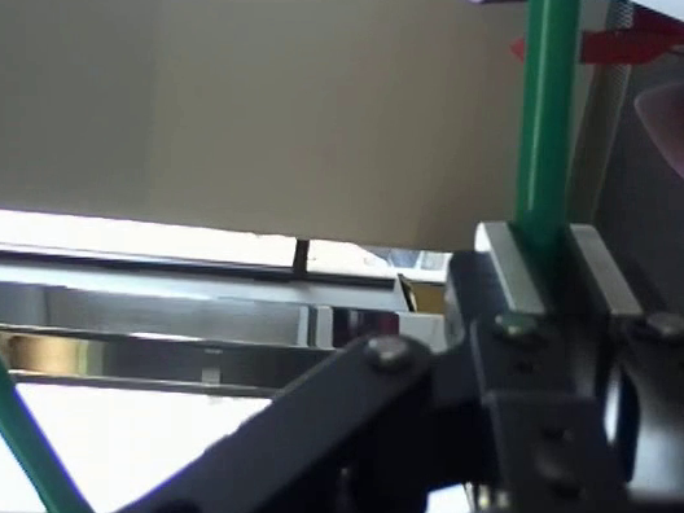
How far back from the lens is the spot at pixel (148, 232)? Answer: 378 cm
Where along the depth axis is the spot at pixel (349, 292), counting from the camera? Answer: 382 cm
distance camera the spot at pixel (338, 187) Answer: 347 cm
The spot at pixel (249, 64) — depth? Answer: 326 cm
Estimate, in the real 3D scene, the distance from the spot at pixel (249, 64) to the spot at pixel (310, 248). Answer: 93 cm
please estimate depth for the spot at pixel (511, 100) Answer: 340 cm
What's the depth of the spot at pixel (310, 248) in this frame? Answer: 386 cm
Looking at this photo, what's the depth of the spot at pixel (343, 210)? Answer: 351 cm
